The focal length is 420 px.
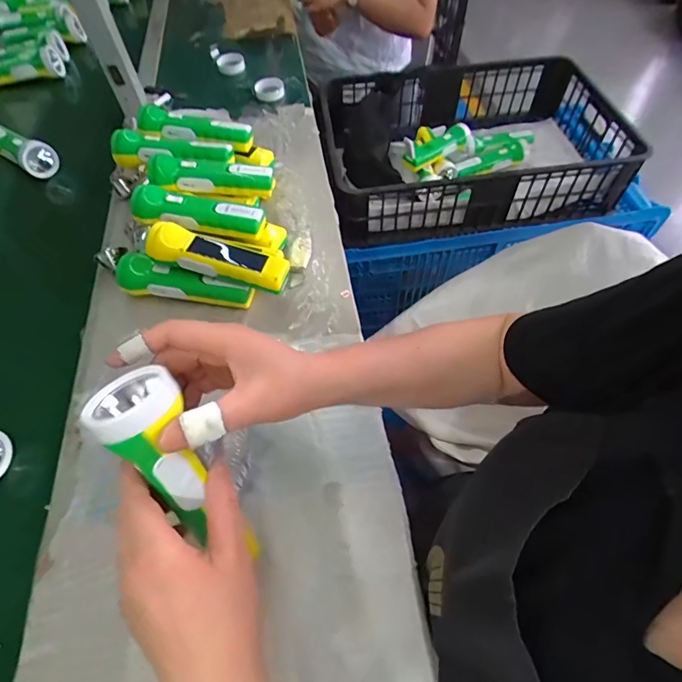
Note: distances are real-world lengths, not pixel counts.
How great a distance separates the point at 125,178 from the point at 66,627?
22.55 inches

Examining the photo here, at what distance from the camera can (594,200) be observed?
0.876 metres

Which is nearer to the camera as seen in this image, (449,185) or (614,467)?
(614,467)

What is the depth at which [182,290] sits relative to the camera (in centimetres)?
51.7

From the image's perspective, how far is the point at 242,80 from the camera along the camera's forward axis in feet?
2.616

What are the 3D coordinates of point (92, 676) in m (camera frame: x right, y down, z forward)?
(-0.201, 0.272, 0.342)

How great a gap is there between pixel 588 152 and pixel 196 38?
90.9cm

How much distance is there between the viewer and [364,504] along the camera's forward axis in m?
0.401

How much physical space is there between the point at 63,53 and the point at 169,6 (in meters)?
0.293

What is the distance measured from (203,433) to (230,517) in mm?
63

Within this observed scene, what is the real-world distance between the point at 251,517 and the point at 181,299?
27.4 centimetres

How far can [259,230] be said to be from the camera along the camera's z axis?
537mm

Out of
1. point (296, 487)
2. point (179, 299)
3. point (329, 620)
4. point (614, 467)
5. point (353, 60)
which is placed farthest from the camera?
point (353, 60)

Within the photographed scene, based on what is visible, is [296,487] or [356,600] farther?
[296,487]

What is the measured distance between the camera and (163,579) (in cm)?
22.7

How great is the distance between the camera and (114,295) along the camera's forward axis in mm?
544

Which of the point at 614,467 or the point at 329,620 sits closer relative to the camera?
the point at 614,467

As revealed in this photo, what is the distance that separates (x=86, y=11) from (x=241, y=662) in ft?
2.786

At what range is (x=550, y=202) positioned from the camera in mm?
840

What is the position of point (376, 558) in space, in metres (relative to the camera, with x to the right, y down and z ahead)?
(0.032, 0.195, 0.379)

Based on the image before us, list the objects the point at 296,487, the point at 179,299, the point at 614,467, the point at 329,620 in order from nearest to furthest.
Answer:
the point at 614,467
the point at 329,620
the point at 296,487
the point at 179,299

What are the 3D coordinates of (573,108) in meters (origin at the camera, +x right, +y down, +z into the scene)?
(0.555, -0.555, 1.008)

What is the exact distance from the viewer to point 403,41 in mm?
1091
